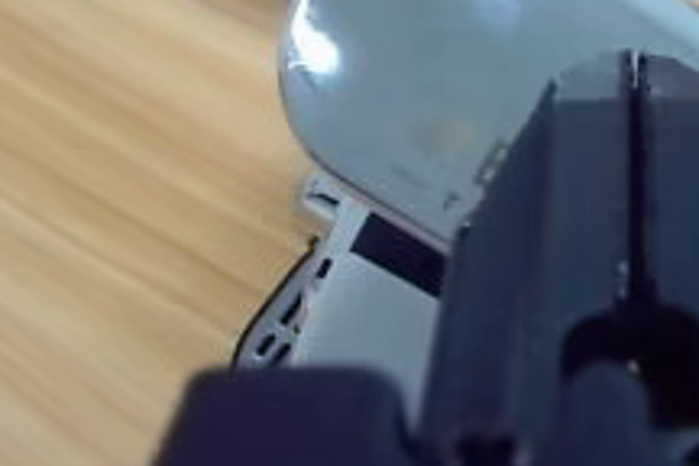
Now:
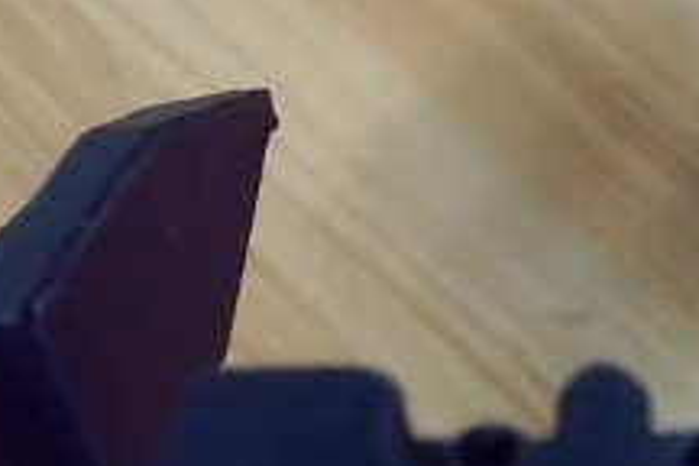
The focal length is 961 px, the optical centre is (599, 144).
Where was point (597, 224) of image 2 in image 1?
out of view
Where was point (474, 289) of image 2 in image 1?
out of view
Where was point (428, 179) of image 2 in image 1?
out of view
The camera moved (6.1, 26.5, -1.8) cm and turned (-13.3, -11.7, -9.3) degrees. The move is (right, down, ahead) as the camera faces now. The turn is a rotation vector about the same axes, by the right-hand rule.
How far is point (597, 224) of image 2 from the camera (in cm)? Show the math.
In image 1: out of view, so can't triangulate
Depth by eye ≈ 28.9 cm
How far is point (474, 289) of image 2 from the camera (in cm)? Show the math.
In image 1: out of view, so can't triangulate
Depth by eye ≈ 28.5 cm
